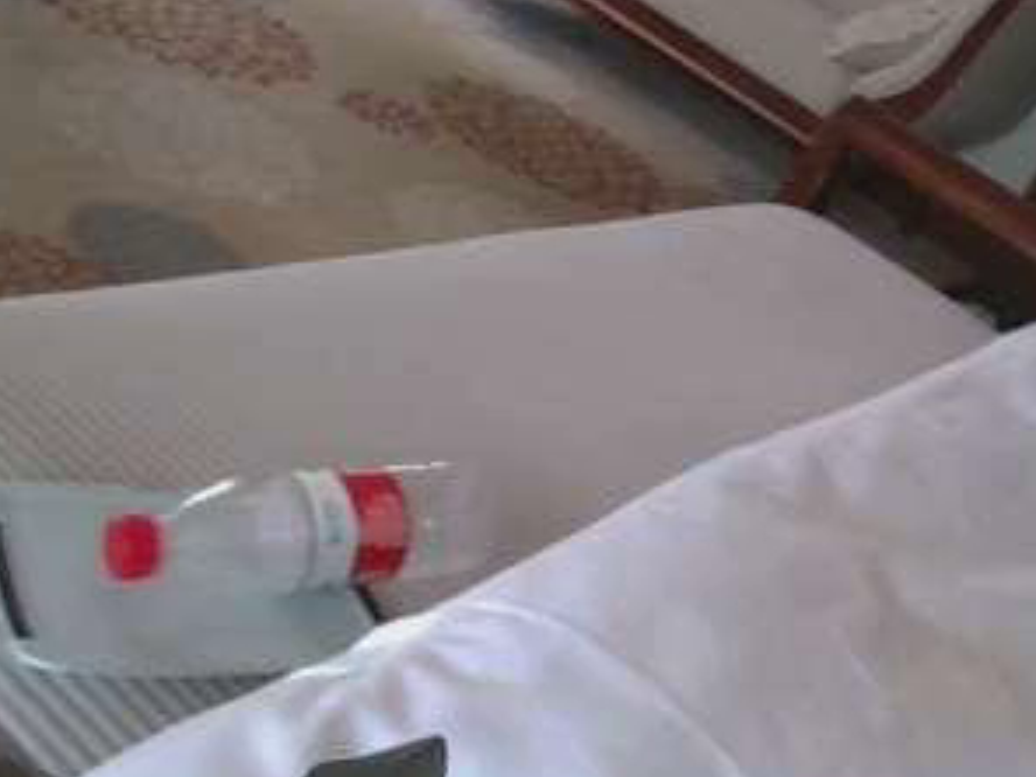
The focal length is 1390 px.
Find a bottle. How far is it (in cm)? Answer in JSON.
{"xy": [288, 533], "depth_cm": 70.3}
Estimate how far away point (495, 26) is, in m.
3.58
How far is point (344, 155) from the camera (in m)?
2.46
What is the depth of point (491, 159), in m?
2.77
